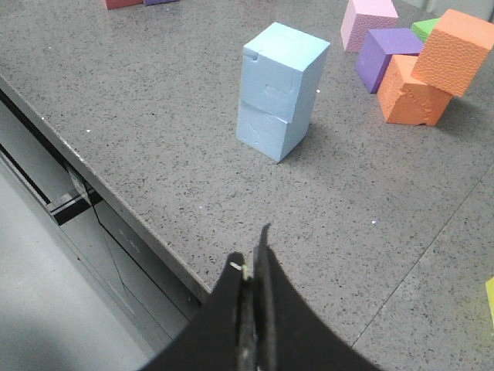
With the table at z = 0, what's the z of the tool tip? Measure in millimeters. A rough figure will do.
194 mm

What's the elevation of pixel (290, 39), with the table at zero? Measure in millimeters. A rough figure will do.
118 mm

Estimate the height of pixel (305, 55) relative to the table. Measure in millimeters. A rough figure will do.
118 mm

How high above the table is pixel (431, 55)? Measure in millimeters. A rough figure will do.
92 mm

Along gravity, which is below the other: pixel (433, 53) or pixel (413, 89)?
pixel (413, 89)

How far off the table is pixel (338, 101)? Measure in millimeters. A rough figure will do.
0 mm

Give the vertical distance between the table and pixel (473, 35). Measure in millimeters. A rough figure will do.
118 mm

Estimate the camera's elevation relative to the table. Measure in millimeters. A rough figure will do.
303 mm

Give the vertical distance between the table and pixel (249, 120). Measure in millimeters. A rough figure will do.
36 mm

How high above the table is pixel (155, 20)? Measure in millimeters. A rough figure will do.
0 mm

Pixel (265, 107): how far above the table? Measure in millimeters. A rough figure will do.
64 mm

